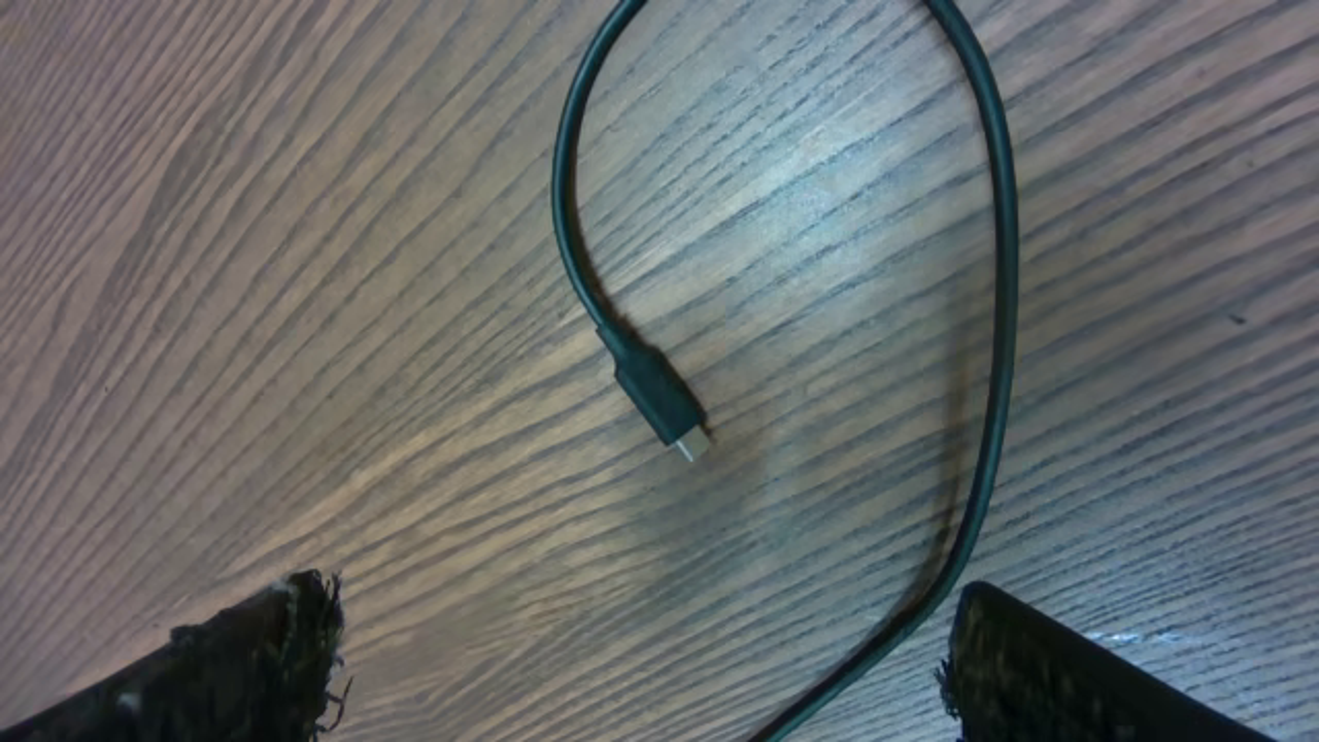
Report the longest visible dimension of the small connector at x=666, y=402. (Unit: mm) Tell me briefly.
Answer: The real-world length of the small connector at x=666, y=402 comes to approximately 38 millimetres.
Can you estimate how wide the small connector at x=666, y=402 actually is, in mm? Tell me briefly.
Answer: The real width of the small connector at x=666, y=402 is roughly 13 millimetres.
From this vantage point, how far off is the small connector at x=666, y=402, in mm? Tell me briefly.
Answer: The small connector at x=666, y=402 lies at roughly 170 millimetres from the camera.
